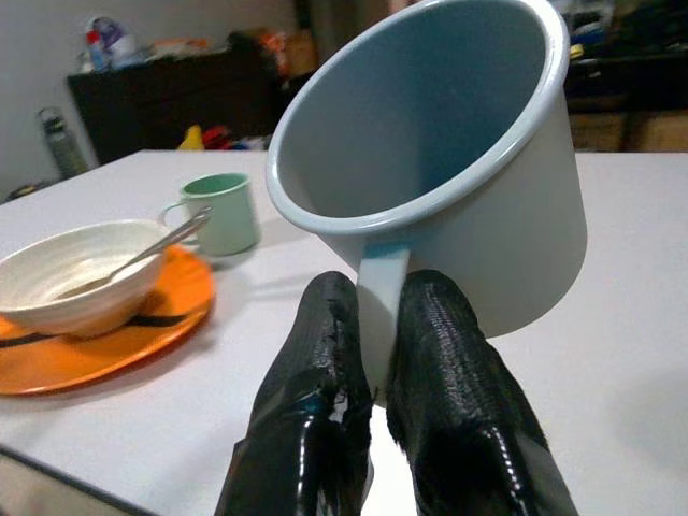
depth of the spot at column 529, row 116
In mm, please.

85 mm

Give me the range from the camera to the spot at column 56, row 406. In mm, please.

323 mm

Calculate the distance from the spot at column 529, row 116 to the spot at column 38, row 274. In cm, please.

47.0 cm

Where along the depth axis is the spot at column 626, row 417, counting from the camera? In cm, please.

25.6 cm

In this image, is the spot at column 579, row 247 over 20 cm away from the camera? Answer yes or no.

no

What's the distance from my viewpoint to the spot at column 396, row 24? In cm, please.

13.0 cm

